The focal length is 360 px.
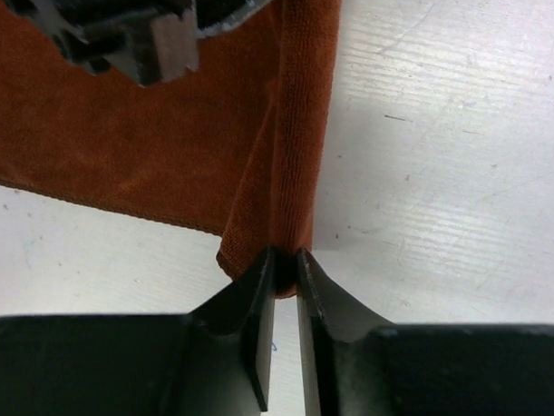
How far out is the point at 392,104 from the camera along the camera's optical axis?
0.551 feet

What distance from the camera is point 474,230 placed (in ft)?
0.571

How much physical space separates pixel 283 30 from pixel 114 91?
10.0cm

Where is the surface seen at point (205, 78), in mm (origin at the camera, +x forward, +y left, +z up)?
(180, 36, 64)

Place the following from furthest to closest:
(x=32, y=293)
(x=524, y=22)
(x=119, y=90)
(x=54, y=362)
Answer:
(x=32, y=293), (x=119, y=90), (x=524, y=22), (x=54, y=362)

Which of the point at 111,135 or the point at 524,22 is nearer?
the point at 524,22

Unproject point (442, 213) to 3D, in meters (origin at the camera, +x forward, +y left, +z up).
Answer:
(0.176, -0.083, -0.003)

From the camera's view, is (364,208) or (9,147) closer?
(364,208)

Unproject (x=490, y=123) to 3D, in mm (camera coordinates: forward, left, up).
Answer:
(160, -99, 39)

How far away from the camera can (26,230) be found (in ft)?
0.772

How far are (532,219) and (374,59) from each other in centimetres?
10.8

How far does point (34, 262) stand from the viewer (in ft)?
0.791

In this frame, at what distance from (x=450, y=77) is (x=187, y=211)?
0.148 m

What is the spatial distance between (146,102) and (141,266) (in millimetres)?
99

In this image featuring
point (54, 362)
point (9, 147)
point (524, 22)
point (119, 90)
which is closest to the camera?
point (54, 362)

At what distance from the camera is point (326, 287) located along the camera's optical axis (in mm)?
101

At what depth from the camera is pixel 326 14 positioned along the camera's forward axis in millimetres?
142

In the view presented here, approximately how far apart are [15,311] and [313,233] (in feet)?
0.735

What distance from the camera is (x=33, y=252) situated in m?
0.239

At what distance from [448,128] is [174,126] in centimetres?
13.7

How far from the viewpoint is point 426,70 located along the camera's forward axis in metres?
0.161

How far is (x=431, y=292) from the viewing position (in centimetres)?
18.7

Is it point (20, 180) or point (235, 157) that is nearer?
point (235, 157)
